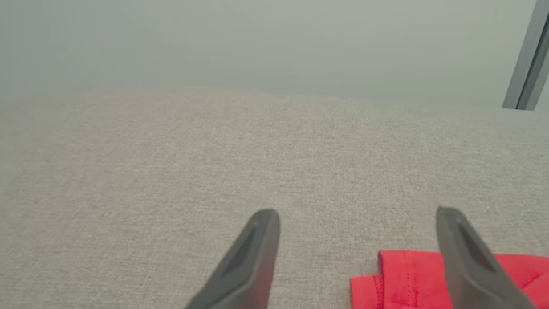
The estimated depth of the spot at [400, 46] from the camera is six hundred thirty-three millimetres.
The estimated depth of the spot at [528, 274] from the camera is one hundred eighty-five millimetres.
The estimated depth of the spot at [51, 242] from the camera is two hundred fifty-three millimetres.
